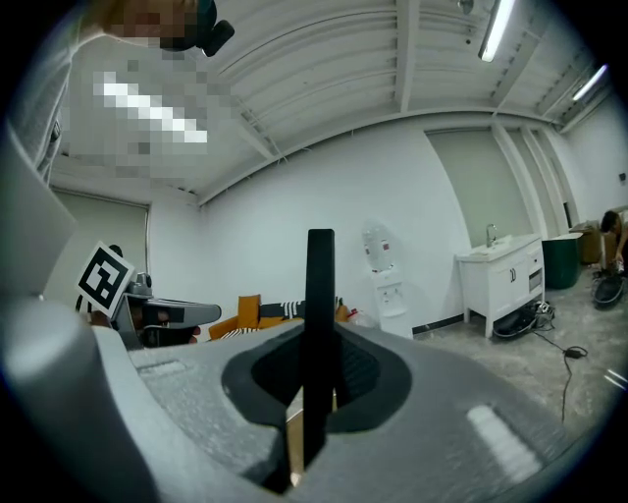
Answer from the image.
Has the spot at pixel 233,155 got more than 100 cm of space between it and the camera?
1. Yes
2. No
1
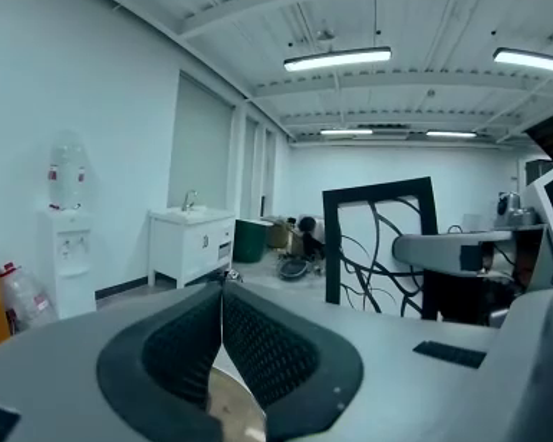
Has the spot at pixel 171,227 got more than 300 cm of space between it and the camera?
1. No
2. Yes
1
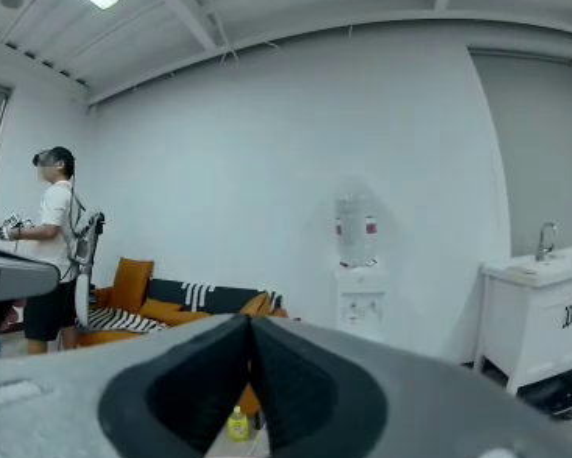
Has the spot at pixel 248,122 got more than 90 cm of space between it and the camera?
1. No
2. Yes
2
